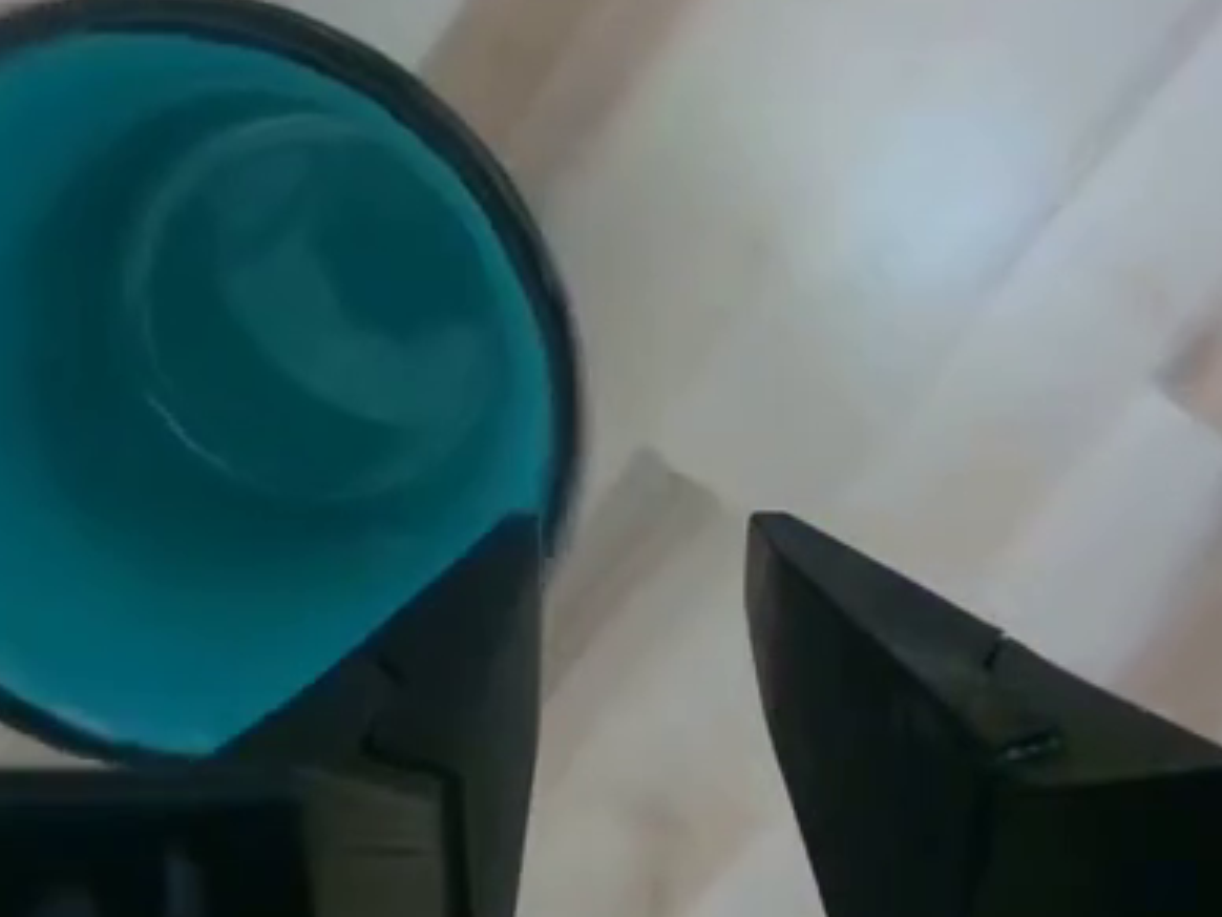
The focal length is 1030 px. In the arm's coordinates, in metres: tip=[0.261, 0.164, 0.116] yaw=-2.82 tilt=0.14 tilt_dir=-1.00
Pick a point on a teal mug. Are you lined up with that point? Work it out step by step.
Teal mug: pixel (174, 338)
Going straight down, the gripper lands at: (612, 334)
Offset right in the picture ≈ -0.096 m
Offset up in the picture ≈ 0.000 m
Picture right, in the arm's axes = (cos(yaw), sin(yaw)) = (cos(-2.82), sin(-2.82)) = (-0.949, -0.316)
Picture up, in the arm's axes = (-sin(yaw), cos(yaw)) = (0.316, -0.949)
Move = offset right × picture right + offset up × picture up = -0.096 × (-0.949, -0.316) + 0.000 × (0.316, -0.949) = (0.091, 0.030) m
Target = tip + move = (0.261, 0.164) + (0.091, 0.030) = (0.352, 0.194) m
Length of the move = √(0.091² + 0.030²) = 0.096 m
Lined up (within 0.02 m)? 0.096 ≥ 0.02, so no
